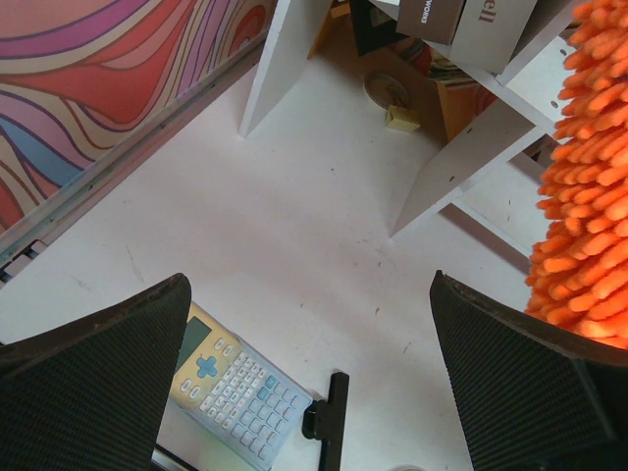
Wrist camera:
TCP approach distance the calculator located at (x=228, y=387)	3.9 cm
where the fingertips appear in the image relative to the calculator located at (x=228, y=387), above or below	Above
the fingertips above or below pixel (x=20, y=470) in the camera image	Above
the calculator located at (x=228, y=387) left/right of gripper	Left
